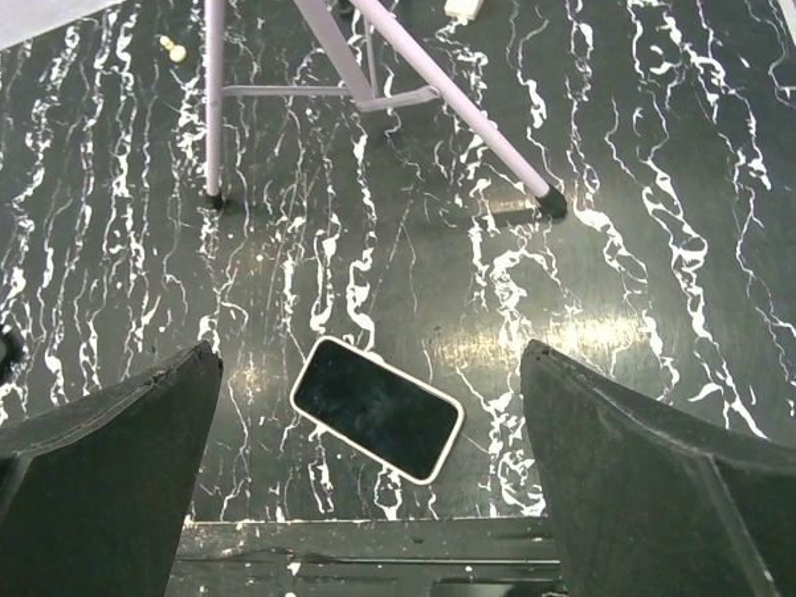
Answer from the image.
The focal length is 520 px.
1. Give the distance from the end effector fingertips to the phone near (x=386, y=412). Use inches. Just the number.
12.3
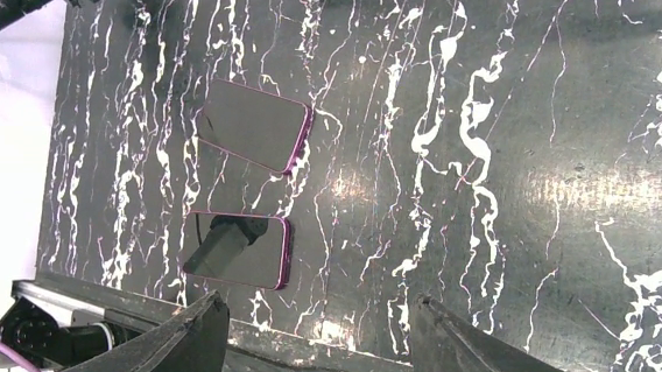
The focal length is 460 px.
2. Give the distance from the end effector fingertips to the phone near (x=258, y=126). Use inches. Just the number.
14.2
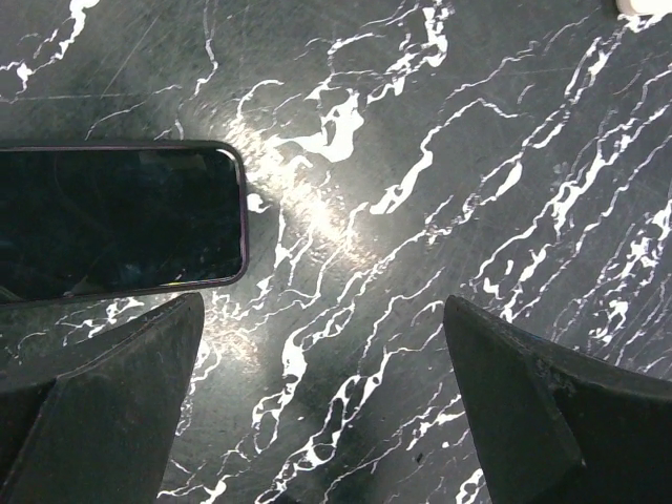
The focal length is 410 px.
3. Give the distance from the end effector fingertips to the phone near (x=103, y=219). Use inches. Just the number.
4.7
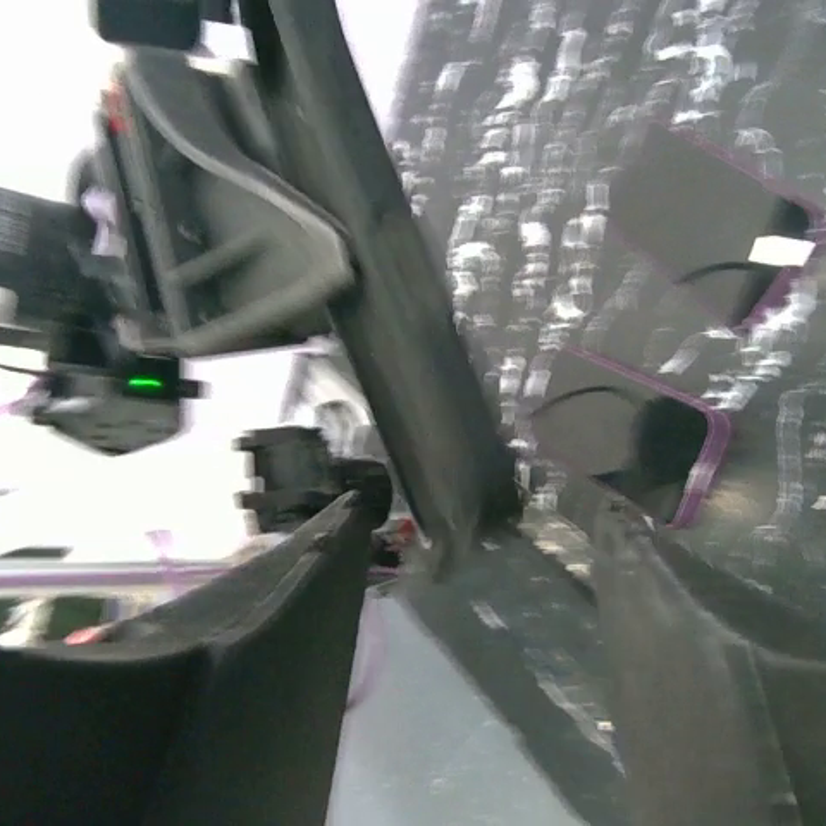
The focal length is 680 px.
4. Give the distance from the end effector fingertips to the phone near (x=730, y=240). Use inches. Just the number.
11.2
